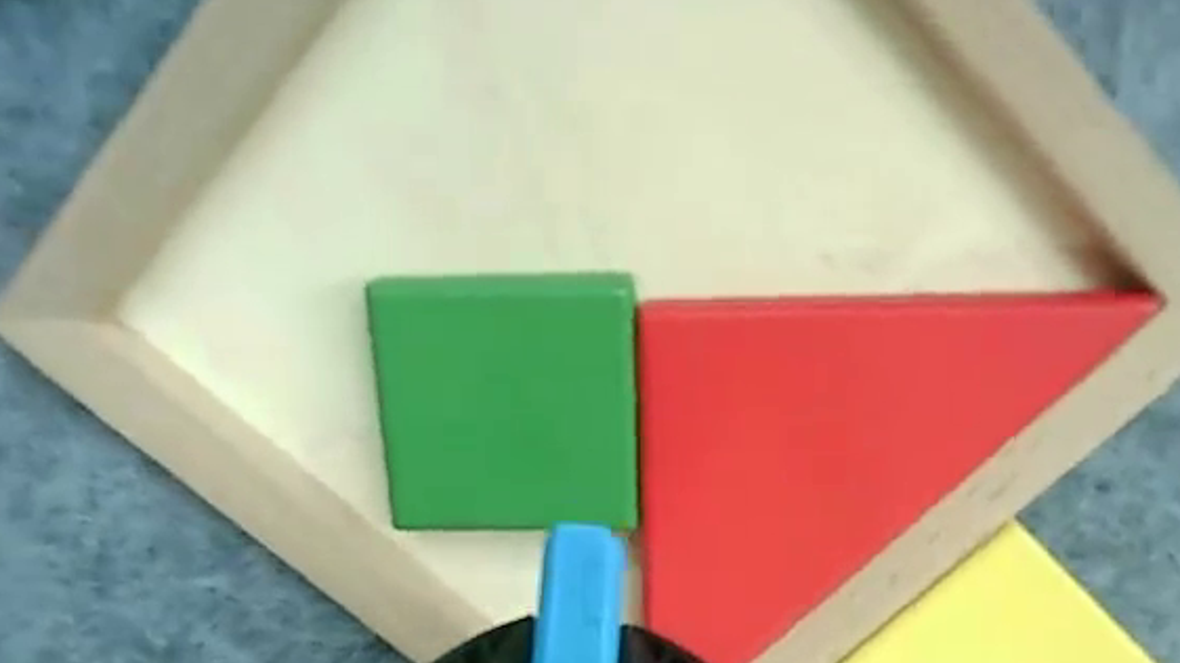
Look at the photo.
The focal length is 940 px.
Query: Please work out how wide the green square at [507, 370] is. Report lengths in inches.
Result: approx. 1.4 inches
